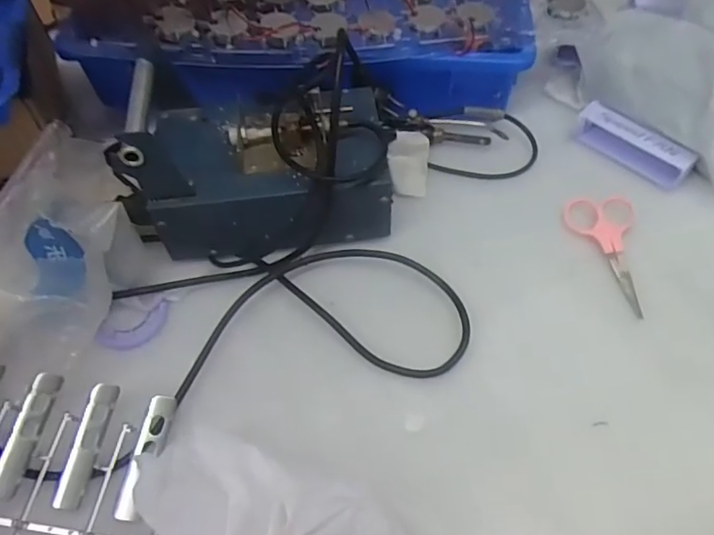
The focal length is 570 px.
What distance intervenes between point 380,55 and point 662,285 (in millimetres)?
288

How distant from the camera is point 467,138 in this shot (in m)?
0.521

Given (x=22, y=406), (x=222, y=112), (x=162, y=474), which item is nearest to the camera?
(x=162, y=474)

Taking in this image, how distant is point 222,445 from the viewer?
12.70 inches

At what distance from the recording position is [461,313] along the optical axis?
1.370 ft

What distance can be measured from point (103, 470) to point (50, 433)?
0.042m

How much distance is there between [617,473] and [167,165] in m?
0.355

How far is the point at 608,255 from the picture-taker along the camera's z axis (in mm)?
445

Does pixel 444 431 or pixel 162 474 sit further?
pixel 444 431

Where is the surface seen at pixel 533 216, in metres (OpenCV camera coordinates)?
(0.153, -0.044, 0.490)

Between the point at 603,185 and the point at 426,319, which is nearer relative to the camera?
the point at 426,319

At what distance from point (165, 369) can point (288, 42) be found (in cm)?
28.1

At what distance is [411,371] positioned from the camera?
401 mm

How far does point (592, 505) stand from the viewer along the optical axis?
34.3 centimetres

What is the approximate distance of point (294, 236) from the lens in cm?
44.4

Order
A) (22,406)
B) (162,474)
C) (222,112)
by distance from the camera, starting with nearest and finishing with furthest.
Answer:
1. (162,474)
2. (22,406)
3. (222,112)

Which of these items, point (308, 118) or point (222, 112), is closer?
point (308, 118)

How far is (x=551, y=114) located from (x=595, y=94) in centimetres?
4.3

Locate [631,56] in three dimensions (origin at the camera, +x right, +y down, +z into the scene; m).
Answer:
(0.237, -0.181, 0.488)

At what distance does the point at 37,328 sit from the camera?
14.75 inches

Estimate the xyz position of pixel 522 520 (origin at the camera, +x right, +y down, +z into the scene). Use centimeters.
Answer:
(10.0, 15.2, 34.0)

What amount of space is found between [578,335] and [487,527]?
0.154m

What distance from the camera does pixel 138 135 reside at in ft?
1.230
